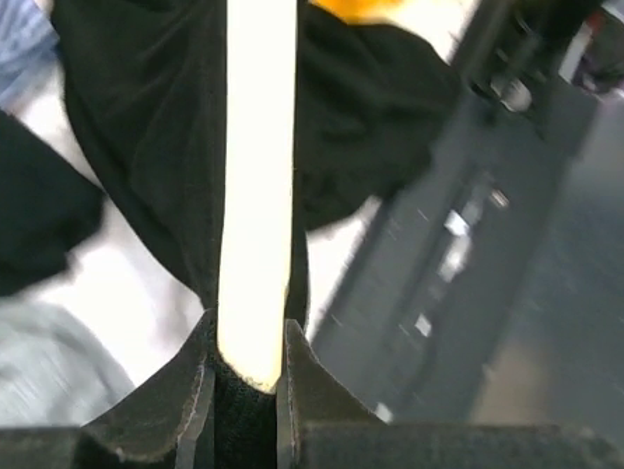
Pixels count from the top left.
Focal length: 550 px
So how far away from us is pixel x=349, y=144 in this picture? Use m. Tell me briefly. That's 0.42 m.
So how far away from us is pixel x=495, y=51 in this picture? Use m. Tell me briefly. That's 0.49 m.
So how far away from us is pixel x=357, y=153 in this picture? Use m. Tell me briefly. That's 0.42 m.
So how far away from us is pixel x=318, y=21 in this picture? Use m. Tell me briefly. That's 0.44 m.
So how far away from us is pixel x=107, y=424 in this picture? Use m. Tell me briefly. That's 0.07 m.
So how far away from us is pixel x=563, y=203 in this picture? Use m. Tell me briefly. That's 0.47 m.
